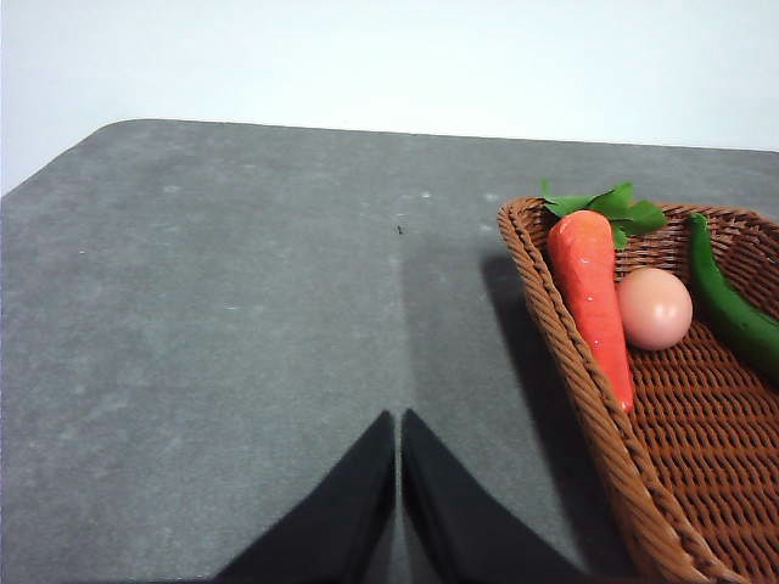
* **the pinkish egg real width:** 4.1cm
* **distance camera to the red-orange carrot:** 33.6cm
* **nearest to cam (the green pepper|the brown wicker basket):** the brown wicker basket
